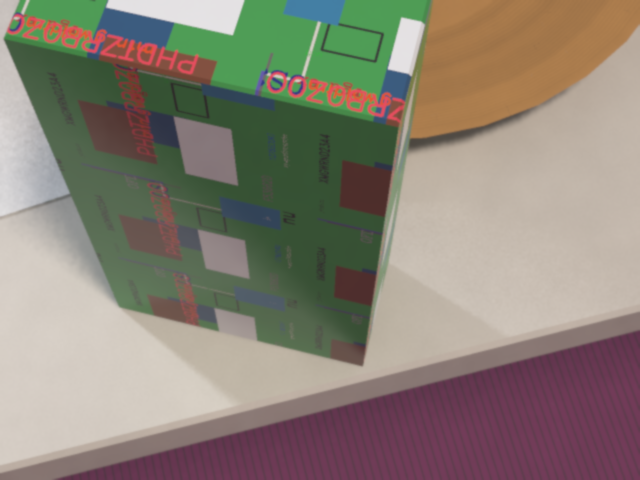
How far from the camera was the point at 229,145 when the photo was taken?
0.267m

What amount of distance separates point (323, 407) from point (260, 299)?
7.1cm

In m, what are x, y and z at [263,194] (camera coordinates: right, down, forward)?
(-0.014, -0.011, 0.287)

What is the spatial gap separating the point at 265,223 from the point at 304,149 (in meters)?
0.047

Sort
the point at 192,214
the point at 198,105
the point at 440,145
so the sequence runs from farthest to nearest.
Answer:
the point at 440,145
the point at 192,214
the point at 198,105

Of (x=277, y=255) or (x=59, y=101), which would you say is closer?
(x=59, y=101)

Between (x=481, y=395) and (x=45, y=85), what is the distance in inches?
40.28

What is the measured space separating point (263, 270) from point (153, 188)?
4.9 cm

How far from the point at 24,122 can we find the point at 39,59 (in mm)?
183

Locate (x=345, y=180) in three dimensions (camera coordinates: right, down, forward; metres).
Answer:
(0.006, -0.014, 0.269)

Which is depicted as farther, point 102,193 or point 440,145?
point 440,145

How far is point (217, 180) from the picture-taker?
0.938 ft

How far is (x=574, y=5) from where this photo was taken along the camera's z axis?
0.436 meters

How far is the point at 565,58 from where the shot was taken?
421 millimetres

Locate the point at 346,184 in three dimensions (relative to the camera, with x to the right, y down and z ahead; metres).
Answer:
(0.006, -0.013, 0.270)

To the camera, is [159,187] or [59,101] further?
[159,187]

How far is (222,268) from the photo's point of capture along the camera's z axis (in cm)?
34.1

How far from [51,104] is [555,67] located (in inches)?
8.33

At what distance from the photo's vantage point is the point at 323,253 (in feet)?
1.022

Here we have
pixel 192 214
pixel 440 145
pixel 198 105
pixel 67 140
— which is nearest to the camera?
pixel 198 105

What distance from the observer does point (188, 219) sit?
313 millimetres

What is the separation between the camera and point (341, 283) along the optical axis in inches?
12.92

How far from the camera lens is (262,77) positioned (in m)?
0.244
